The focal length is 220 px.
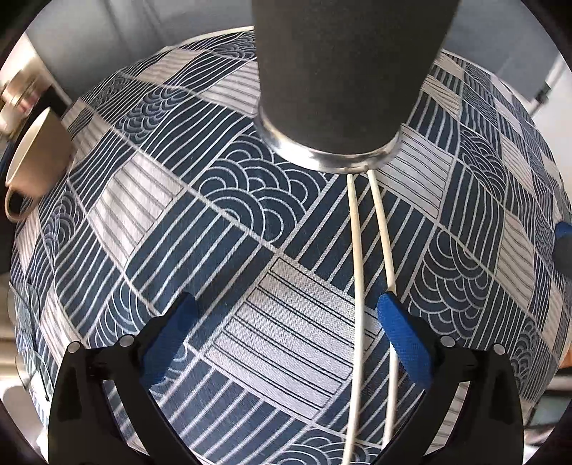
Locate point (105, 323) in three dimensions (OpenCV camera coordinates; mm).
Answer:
(-133, 66, 112)

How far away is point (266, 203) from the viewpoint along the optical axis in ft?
0.449

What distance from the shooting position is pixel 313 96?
9.6 centimetres

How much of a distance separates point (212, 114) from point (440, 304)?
0.750ft

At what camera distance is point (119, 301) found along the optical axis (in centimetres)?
11.8

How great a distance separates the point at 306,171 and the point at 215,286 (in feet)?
0.308

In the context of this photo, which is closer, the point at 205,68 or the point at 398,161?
the point at 398,161

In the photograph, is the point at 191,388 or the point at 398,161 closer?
the point at 191,388

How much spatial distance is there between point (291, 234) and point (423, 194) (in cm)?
10.2

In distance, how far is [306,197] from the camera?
0.138 metres

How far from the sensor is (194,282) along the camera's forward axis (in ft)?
0.405

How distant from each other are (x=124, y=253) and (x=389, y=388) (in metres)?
0.201

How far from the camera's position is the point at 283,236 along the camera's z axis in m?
0.131

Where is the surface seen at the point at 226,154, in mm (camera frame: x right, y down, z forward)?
(-43, -57, 149)

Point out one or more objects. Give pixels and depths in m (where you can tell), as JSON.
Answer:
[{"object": "blue patterned tablecloth", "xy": [200, 214], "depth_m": 0.136}, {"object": "cream mug", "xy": [36, 161]}]

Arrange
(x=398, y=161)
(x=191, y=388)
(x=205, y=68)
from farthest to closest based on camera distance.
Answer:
(x=205, y=68) → (x=398, y=161) → (x=191, y=388)

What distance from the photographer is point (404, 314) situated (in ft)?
0.286

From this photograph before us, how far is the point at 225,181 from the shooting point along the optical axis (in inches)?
5.60
